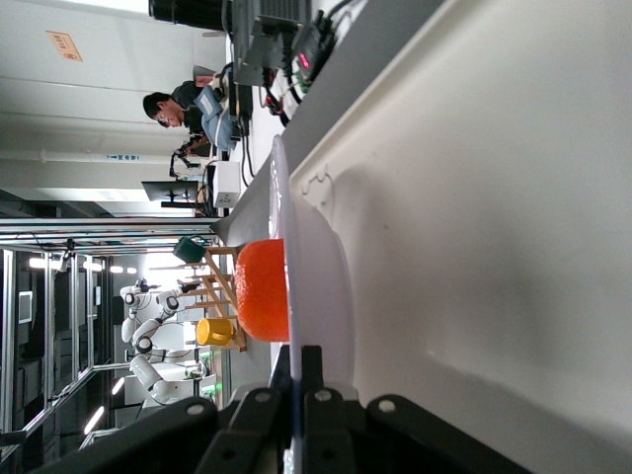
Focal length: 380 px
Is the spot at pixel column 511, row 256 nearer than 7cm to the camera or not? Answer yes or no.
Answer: No.
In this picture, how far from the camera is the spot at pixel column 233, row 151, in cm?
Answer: 121.9
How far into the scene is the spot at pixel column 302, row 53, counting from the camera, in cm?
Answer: 38.2
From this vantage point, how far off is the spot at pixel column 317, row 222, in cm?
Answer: 18.5
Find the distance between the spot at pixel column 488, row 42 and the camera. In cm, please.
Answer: 14.6
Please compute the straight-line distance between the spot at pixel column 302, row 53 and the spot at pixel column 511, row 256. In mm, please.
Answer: 322
